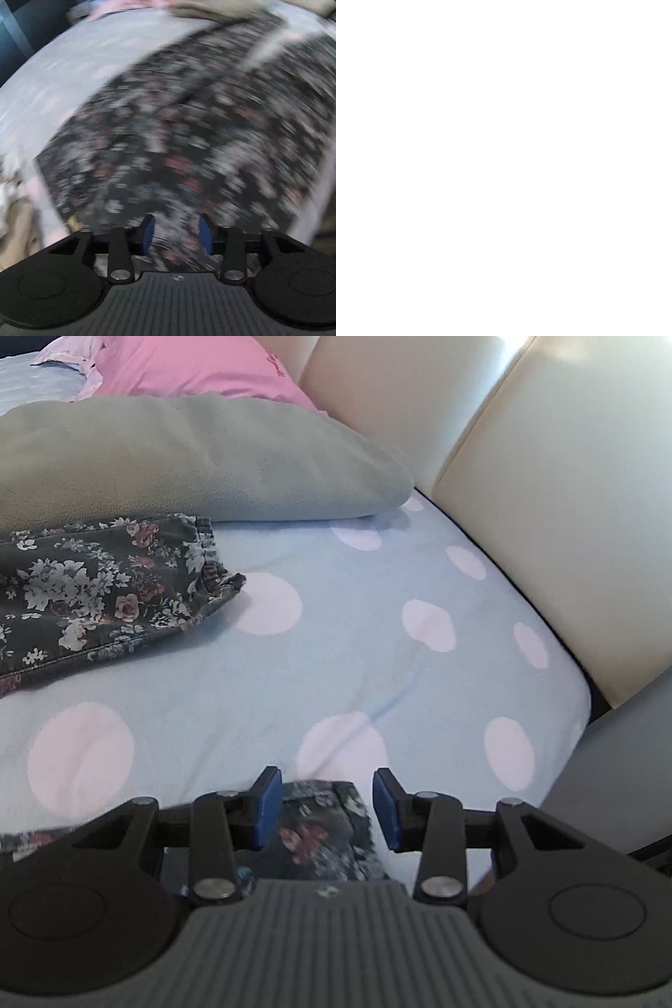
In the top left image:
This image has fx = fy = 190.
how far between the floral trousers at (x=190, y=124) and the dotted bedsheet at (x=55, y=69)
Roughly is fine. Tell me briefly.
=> About 61 centimetres, straight-line.
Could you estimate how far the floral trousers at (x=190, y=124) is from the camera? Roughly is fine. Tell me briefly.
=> The camera is 25 centimetres from the floral trousers at (x=190, y=124).
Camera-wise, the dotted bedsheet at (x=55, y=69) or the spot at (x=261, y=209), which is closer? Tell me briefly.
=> The nearer one is the spot at (x=261, y=209).
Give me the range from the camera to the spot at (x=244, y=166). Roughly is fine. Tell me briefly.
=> Estimated at 21 centimetres.
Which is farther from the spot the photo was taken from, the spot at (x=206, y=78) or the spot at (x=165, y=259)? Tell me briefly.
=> The farther one is the spot at (x=206, y=78).
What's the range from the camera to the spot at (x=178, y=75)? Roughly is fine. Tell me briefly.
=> It's roughly 32 centimetres from the lens.
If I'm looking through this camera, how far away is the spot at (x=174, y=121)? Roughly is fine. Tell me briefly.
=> Roughly 26 centimetres.
